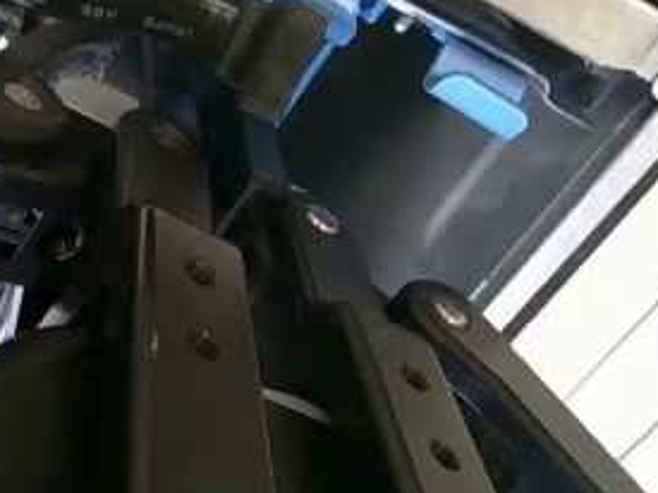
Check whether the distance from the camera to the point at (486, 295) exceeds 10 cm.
Yes.
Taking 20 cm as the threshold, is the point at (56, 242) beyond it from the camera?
No.
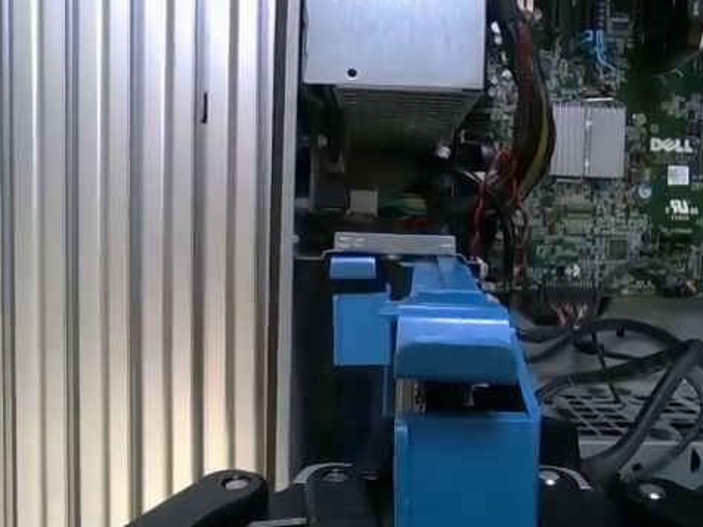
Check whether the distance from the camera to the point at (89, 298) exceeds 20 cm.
Yes.
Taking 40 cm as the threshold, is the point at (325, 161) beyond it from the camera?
No.
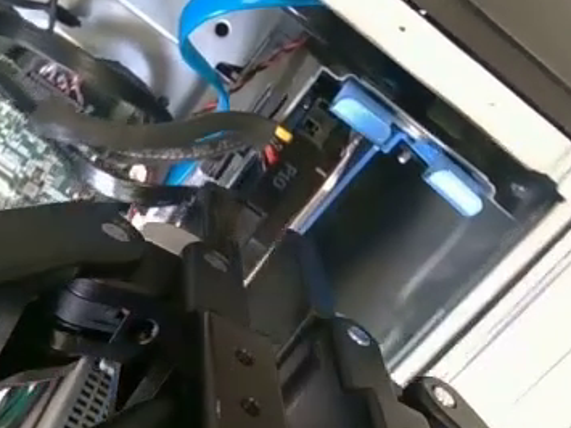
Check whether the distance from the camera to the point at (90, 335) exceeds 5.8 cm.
Yes.
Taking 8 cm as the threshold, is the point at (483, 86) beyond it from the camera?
Yes.
